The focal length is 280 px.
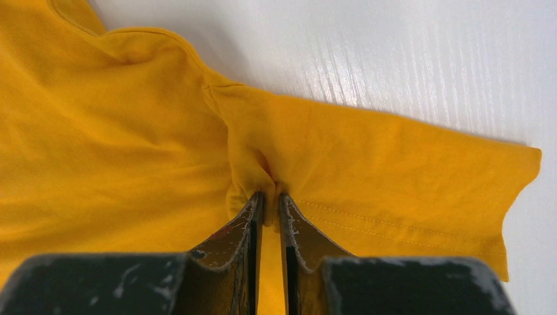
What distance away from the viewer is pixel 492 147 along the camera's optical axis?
0.491 ft

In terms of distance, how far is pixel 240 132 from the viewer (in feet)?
0.462

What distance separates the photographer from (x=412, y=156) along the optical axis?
0.491 ft

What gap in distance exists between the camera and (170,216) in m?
0.155

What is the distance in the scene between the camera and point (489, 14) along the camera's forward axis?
0.447 feet

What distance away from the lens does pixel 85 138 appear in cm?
14.2

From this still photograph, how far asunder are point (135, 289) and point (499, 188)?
0.186 meters

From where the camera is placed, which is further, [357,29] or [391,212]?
[391,212]

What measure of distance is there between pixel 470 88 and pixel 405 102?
3.5 cm

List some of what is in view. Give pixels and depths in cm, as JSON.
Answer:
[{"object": "sleeve", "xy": [407, 184], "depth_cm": 15.4}]

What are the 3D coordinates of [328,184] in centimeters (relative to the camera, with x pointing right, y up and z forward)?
(2.7, -1.4, 15.3)

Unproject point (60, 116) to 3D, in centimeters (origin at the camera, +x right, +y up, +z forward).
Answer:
(-10.8, 2.1, 13.9)

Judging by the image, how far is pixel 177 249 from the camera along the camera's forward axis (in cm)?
16.2

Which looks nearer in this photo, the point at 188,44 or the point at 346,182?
the point at 188,44

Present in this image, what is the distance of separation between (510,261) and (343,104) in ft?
0.482

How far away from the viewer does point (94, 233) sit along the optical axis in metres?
0.156

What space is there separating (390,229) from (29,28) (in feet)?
0.680
